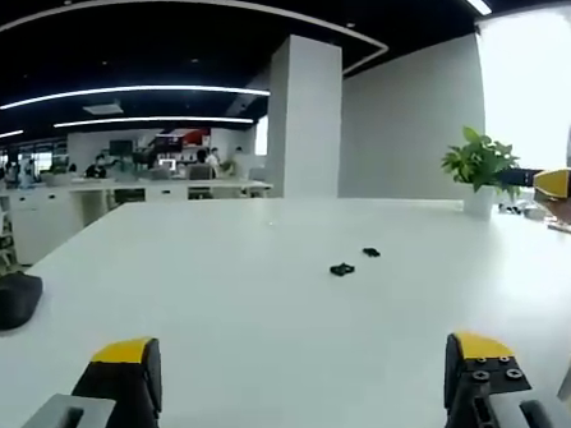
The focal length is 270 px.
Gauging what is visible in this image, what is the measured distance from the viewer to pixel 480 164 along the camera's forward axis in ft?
2.834

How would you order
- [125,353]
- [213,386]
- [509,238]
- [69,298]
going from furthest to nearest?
[509,238]
[69,298]
[213,386]
[125,353]

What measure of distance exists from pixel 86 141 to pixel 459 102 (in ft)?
22.821

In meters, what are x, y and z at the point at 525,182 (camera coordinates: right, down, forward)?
(0.341, -0.047, 0.270)

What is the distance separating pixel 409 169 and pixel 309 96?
1.461 metres

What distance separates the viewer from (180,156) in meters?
4.980

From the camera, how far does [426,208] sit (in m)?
1.035

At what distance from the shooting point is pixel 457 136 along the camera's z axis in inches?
89.49

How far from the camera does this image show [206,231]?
538 mm

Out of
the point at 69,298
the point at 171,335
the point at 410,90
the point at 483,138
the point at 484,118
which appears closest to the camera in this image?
the point at 171,335

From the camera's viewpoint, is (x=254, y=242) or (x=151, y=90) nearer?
(x=254, y=242)

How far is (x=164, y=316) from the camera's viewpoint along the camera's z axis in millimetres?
213

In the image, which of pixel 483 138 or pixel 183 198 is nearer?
pixel 483 138

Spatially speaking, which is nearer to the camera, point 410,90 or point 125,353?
point 125,353

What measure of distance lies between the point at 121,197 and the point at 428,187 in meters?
3.412

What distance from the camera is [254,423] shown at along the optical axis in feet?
0.360

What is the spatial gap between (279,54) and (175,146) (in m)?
2.906

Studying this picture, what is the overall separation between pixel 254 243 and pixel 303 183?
8.939 feet

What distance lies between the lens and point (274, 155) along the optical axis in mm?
3320

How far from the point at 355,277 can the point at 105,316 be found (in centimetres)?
28.1

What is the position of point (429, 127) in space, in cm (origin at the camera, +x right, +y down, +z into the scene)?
(159.7, -97.2, 259.5)

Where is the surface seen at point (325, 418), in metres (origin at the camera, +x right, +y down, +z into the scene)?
(0.020, 0.110, 0.114)

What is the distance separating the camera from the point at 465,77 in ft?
6.723
